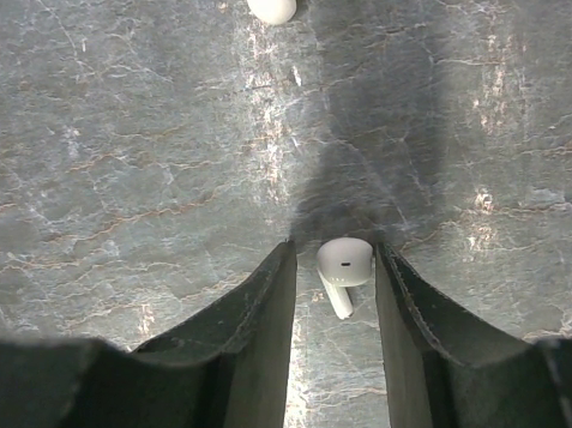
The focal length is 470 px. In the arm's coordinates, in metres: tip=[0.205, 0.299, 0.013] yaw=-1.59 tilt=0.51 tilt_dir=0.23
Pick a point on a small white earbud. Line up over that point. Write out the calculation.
Small white earbud: at (342, 258)
Going straight down, the gripper lands at: (335, 253)
Error right in the picture: about 0.002 m
Error up in the picture: about -0.002 m
Picture right, in the arm's axes = (cos(yaw), sin(yaw)) = (cos(-1.59), sin(-1.59)) = (-0.019, -1.000)
Picture up, in the arm's axes = (-sin(yaw), cos(yaw)) = (1.000, -0.019)
Move = error right * picture right + error up * picture up = 0.002 * (-0.019, -1.000) + (-0.002) * (1.000, -0.019) = (-0.002, -0.002) m
Goal = tip + move = (0.205, 0.299) + (-0.002, -0.002) = (0.203, 0.297) m
Distance to move = sqrt((-0.002)^2 + (-0.002)^2) = 0.003 m
Lined up to begin with (within 0.02 m)? 0.003 < 0.02, so yes
